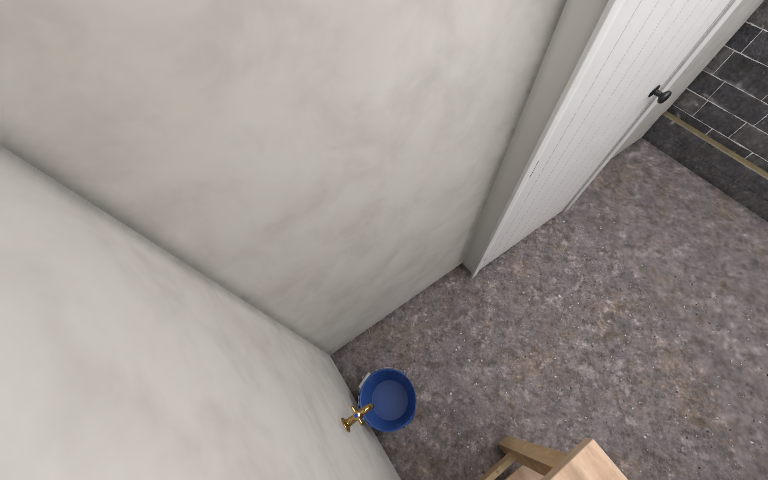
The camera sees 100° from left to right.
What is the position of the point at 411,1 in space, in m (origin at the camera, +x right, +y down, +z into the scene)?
(0.045, -0.390, 0.530)

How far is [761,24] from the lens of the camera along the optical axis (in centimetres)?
175.1

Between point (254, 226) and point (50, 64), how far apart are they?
40.8cm

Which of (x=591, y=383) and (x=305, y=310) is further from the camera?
(x=591, y=383)

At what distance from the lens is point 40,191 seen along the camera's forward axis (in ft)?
1.26

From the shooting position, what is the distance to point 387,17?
52.7cm

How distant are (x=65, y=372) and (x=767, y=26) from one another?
3021 millimetres

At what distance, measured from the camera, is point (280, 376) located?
816 millimetres

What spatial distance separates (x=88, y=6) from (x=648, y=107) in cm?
193.3

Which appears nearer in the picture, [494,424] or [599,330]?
[494,424]

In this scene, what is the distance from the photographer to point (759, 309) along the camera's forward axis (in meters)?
1.91

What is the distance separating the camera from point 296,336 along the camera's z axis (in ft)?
4.34

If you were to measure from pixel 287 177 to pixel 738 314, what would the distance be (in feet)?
8.72

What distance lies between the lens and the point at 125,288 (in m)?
0.43

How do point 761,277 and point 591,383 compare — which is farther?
point 761,277

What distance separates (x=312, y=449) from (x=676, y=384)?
2062mm

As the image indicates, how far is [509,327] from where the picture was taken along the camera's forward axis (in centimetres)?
195.2

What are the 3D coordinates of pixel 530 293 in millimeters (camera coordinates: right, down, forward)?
(921, 336, 2037)

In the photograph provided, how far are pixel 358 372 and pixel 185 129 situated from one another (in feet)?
5.59

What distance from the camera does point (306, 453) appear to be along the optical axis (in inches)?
26.45

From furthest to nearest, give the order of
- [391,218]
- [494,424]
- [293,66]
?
1. [494,424]
2. [391,218]
3. [293,66]

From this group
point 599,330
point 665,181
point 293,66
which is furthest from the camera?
point 665,181

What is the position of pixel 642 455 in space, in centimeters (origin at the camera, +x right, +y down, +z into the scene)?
(130.1, 108.5, 163.1)
